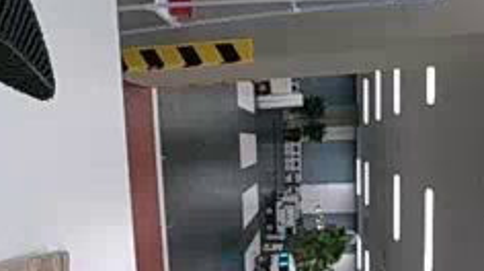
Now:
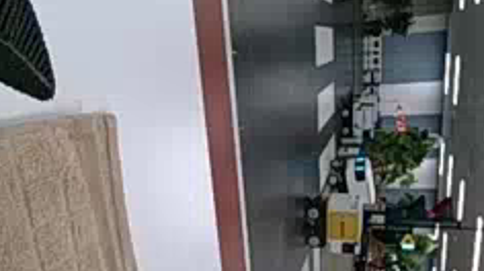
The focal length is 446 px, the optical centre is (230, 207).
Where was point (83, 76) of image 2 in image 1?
[45, 221]
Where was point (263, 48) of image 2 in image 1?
[190, 152]
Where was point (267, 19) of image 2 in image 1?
[195, 128]
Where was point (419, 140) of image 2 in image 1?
[337, 237]
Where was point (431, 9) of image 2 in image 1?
[341, 121]
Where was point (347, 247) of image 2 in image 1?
out of view
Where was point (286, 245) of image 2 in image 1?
out of view
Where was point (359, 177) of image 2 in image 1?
out of view
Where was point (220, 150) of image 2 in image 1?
[148, 248]
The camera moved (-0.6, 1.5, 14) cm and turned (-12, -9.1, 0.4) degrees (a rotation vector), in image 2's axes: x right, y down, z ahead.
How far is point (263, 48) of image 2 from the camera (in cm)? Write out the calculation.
Same point in image 1: (190, 152)
Lens distortion: small
Without the rotation = (190, 152) rotated by (12, 9.1, -0.4) degrees = (260, 53)
Parallax in y = 53 - 48 = 5 px, too small to triangulate
Depth ≈ 377.4 cm
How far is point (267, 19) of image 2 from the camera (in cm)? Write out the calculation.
Same point in image 1: (195, 128)
Lens distortion: small
Without the rotation = (195, 128) rotated by (12, 9.1, -0.4) degrees = (265, 26)
Parallax in y = 26 - 19 = 7 px, too small to triangulate
Depth ≈ 389.9 cm
